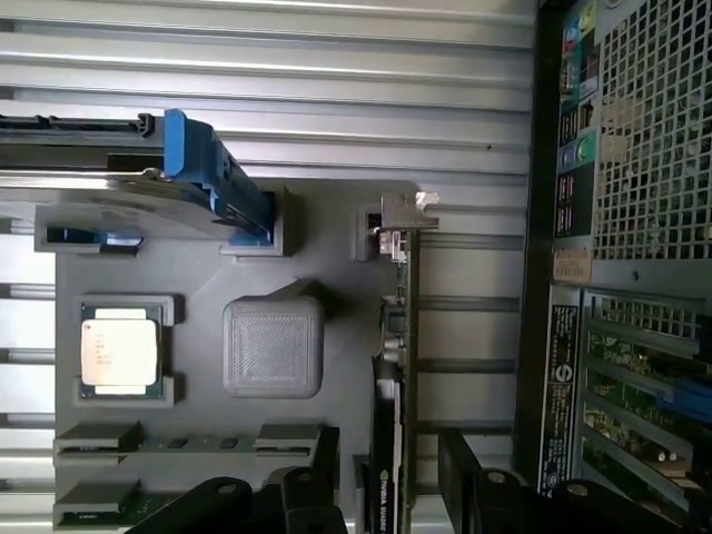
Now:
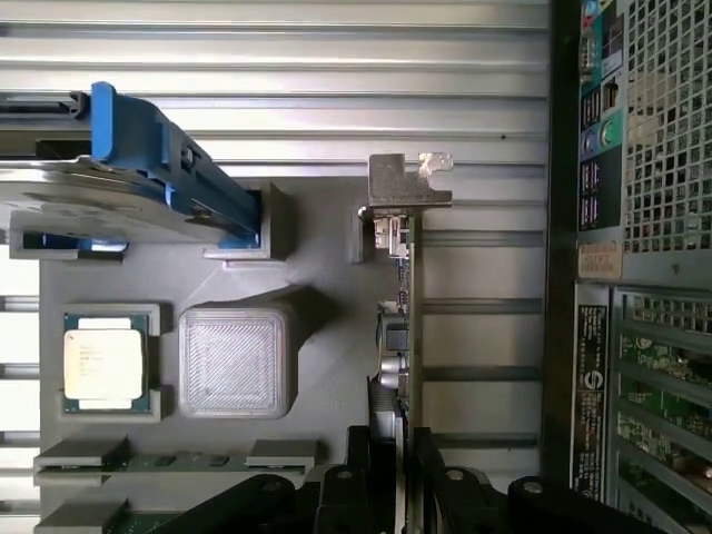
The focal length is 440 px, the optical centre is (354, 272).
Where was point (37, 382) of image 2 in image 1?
[47, 367]
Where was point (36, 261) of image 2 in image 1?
[52, 254]
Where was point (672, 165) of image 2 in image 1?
[636, 183]
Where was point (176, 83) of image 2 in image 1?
[186, 88]
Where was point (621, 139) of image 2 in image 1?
[594, 156]
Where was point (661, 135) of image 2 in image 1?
[628, 156]
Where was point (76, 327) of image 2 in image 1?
[93, 317]
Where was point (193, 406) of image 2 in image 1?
[236, 386]
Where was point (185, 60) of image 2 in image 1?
[195, 66]
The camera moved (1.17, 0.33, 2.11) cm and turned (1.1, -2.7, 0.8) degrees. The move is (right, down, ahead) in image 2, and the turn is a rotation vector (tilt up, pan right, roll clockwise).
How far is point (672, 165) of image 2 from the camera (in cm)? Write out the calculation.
Match in image 1: (636, 183)
Lens distortion: small
Without the rotation = (636, 183) rotated by (-1.1, 2.7, -0.8) degrees = (664, 185)
Shift in y = 185 − 165 = 20 px
Pixels from centre = 185 − 272 = -87 px
Depth = (focal length × move down − pixels from centre × move ahead) / shift = (440 × 0.33 − (-87) × 2.11) / 20 = (145.2 − (-183.57)) / 20 = 328.77 / 20 = 16.4 cm
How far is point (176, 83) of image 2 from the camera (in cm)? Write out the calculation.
Match in image 1: (186, 88)
Lens distortion: small
Without the rotation = (186, 88) rotated by (-1.1, 2.7, -0.8) degrees = (208, 103)
Shift in x = 208 − 176 = 32 px
Pixels from centre = 208 − 354 = -146 px
Depth = (focal length × move right − pixels from centre × move ahead) / shift = (440 × 1.17 − (-146) × 2.11) / 32 = (514.8 − (-308.06)) / 32 = 822.86 / 32 = 25.7 cm
